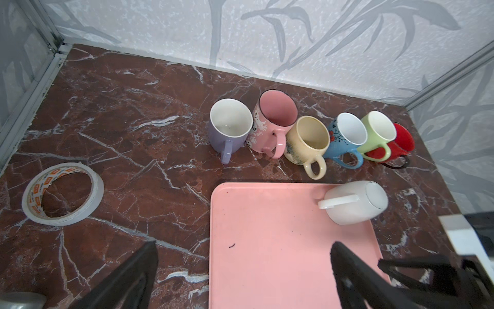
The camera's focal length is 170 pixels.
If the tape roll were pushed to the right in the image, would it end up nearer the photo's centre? yes
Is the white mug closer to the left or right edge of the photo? right
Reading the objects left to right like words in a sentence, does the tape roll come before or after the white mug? before
